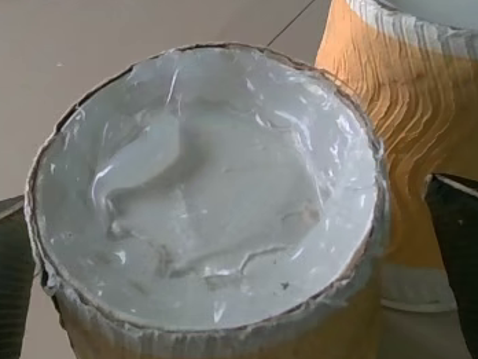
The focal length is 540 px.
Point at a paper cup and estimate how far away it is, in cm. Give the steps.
Pixel: (208, 196)
Edges: (41, 274), (371, 274)
Size in pixels = 371 - 41 = 330 px
True size ~ 4.7 cm
Depth = focal length * true size / size in pixels = 540 * 4.7 / 330 = 7.7 cm
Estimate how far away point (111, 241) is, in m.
0.081
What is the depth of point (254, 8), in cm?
24.9
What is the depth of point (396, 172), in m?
0.120
